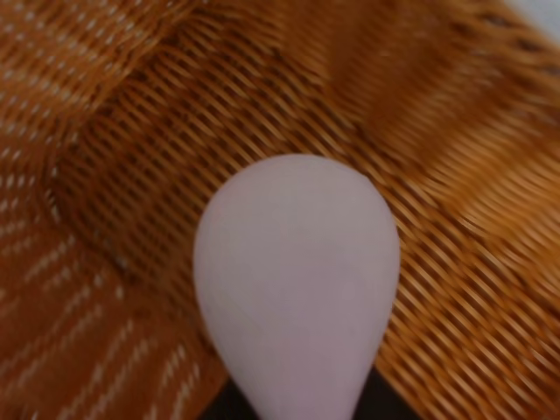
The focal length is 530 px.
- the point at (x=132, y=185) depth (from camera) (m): 0.22
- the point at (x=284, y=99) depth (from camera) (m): 0.22
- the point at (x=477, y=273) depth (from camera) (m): 0.22
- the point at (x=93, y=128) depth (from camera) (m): 0.22
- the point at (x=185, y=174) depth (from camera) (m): 0.22
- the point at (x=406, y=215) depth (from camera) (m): 0.22
